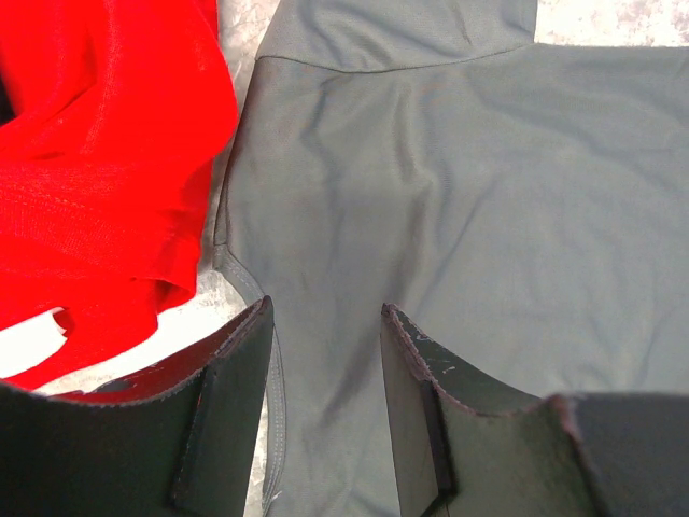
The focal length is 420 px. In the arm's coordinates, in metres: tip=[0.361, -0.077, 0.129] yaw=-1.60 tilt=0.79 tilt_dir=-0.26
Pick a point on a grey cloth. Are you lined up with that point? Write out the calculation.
Grey cloth: pixel (446, 167)
Going straight down, the gripper lands at: (293, 268)
Offset right in the picture ~ 0.099 m
Offset up in the picture ~ 0.065 m
Picture right, in the arm's axes = (cos(yaw), sin(yaw)) = (cos(-1.60), sin(-1.60)) = (-0.029, -1.000)
Picture up, in the arm's axes = (-sin(yaw), cos(yaw)) = (1.000, -0.029)
Move = offset right * picture right + offset up * picture up = 0.099 * (-0.029, -1.000) + 0.065 * (1.000, -0.029) = (0.062, -0.101) m
Goal = tip + move = (0.361, -0.077) + (0.062, -0.101) = (0.423, -0.178) m
Length of the move = sqrt(0.062**2 + (-0.101)**2) = 0.119 m
Lined up (within 0.02 m)? 0.119 >= 0.02, so no
